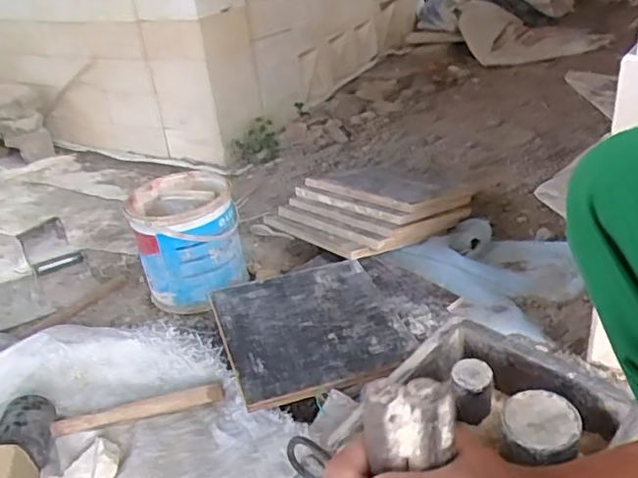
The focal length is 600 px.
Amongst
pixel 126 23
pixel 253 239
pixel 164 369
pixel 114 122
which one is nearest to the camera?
pixel 164 369

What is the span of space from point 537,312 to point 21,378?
76.6 cm

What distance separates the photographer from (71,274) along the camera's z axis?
1.104 metres

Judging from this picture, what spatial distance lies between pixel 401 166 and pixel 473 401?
877mm

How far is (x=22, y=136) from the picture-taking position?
5.040 ft

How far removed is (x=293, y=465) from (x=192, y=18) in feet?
3.463

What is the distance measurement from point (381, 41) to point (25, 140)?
53.17 inches

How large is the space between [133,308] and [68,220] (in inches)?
16.86

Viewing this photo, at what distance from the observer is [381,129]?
5.627ft

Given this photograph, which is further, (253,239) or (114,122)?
(114,122)

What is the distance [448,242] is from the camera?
1059 mm

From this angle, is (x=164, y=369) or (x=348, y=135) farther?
(x=348, y=135)

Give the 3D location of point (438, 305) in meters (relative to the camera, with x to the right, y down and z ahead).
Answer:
(0.184, 0.102, 0.919)

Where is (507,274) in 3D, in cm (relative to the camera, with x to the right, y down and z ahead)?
(31.0, 5.9, 98.5)

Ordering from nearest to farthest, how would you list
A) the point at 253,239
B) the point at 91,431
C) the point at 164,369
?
1. the point at 91,431
2. the point at 164,369
3. the point at 253,239

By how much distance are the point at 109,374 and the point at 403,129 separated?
3.698 ft

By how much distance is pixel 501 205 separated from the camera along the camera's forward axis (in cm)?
121.8

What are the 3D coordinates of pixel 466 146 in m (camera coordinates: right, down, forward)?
(0.377, -0.236, 1.521)

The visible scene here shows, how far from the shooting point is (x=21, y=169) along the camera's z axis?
153.8cm

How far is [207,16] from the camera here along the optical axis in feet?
4.562

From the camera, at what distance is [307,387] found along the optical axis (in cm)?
74.5

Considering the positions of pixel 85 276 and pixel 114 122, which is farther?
pixel 114 122

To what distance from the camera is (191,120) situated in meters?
1.479
